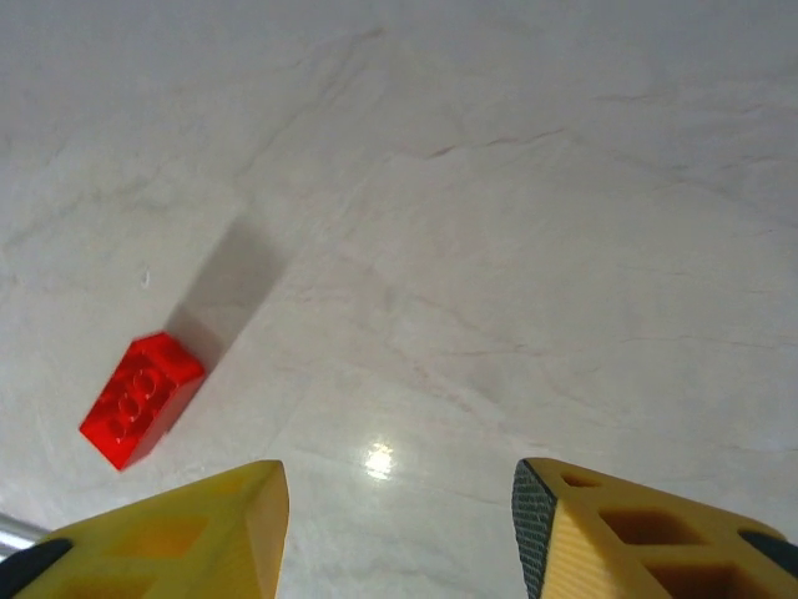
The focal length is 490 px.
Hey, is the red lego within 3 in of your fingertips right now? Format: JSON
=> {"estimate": false}
